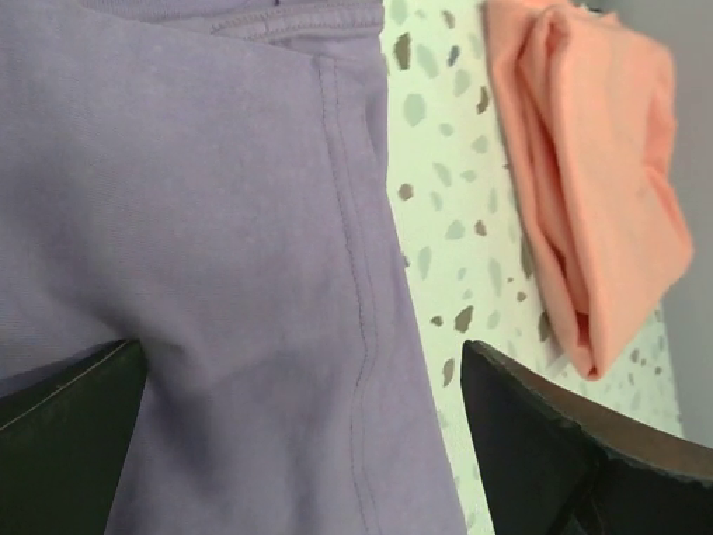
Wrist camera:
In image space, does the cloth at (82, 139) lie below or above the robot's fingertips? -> Above.
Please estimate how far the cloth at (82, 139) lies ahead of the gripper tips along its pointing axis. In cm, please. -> About 3.1 centimeters.
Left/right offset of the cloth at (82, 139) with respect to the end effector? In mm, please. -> 53 millimeters to the left.
